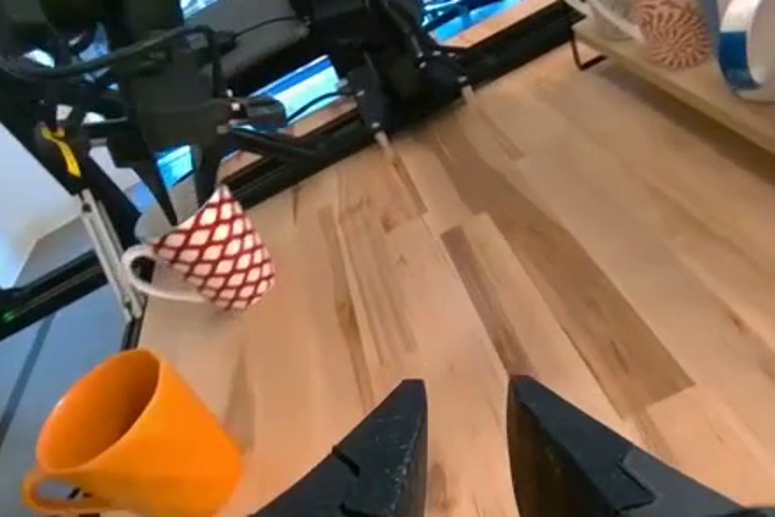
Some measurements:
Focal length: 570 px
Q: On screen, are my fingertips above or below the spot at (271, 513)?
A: above
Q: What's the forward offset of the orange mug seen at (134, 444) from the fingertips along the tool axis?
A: 170 millimetres
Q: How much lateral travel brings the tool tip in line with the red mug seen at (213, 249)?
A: left 180 millimetres
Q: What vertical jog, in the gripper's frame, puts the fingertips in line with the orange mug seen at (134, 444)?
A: down 127 millimetres
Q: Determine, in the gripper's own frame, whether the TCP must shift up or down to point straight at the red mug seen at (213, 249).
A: down
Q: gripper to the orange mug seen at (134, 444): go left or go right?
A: left
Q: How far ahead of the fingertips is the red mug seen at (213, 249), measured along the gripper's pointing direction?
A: 370 millimetres
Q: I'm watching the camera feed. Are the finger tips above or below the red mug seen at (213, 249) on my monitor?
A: below
